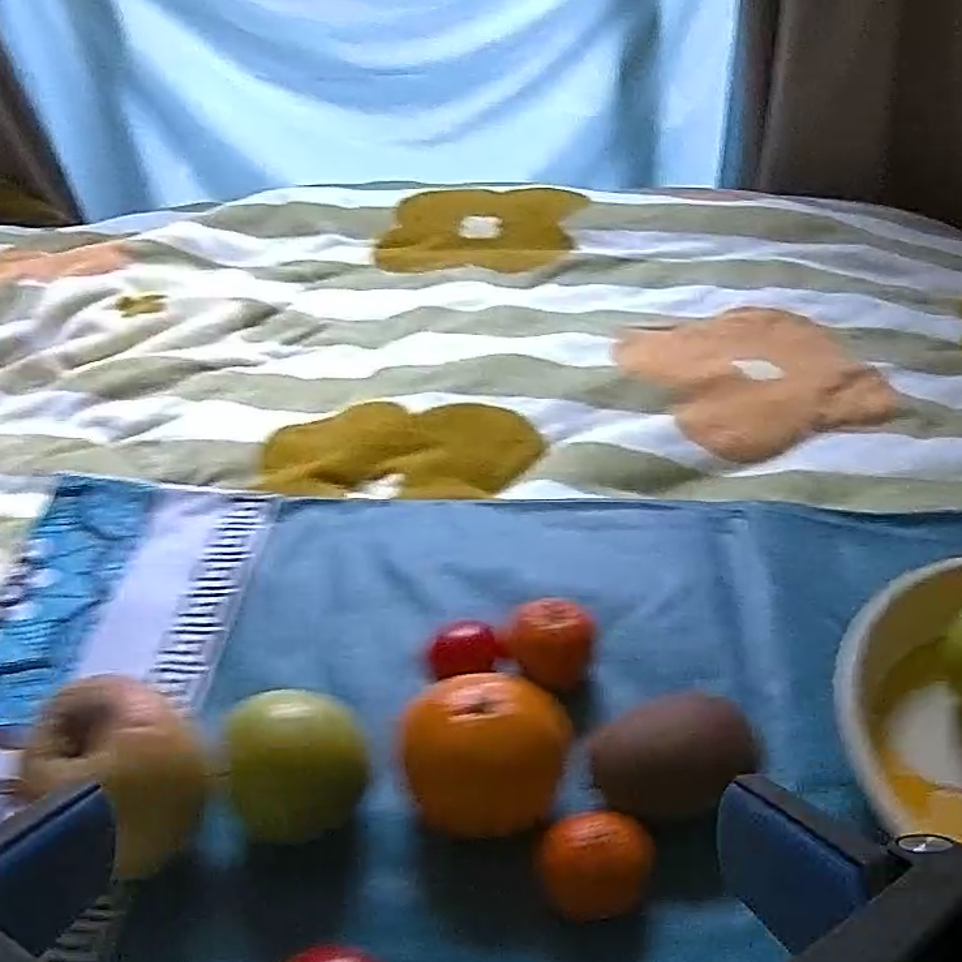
Query: Determine the distance from the wrinkled tan apple at x=108, y=733 to the blue cloth at x=485, y=3. Use cm. Reply in plain English.
Result: Around 151.2 cm, point to point.
Query: Tell me the width of the green apple at x=290, y=744 in the real world. Use cm. Reply in plain English.
Result: Approximately 5.0 cm.
Query: What's the depth of the blue cloth at x=485, y=3 in this frame, in cm? Reply in plain English.
Result: I'd say 142.7 cm.
